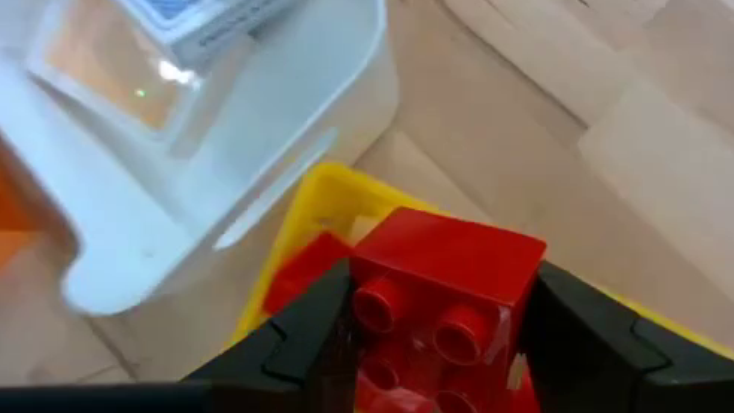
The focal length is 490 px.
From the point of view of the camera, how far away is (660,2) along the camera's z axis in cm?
19.4

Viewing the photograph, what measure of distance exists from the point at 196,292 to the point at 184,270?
8.7cm

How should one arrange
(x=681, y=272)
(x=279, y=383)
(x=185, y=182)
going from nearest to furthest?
(x=279, y=383), (x=681, y=272), (x=185, y=182)

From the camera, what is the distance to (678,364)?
5.8 centimetres

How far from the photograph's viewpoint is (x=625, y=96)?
0.641 ft

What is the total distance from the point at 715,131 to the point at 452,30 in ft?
0.385

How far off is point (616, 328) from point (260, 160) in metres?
0.183

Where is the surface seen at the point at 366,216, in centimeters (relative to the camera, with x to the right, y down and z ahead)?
(0.0, 0.4, 17.0)

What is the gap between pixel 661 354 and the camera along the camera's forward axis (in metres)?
0.061

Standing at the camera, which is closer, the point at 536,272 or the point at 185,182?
the point at 536,272

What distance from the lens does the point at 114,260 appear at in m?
0.184

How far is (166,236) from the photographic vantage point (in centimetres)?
22.7

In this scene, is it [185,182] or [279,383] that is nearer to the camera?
[279,383]

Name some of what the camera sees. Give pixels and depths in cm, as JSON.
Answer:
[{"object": "red block", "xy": [440, 301], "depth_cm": 8.3}]

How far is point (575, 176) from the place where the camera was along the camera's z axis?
0.651 feet

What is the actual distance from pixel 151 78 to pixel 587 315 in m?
0.209

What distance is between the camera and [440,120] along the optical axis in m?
0.214

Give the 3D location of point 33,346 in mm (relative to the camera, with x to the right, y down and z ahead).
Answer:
(-167, 71, 255)
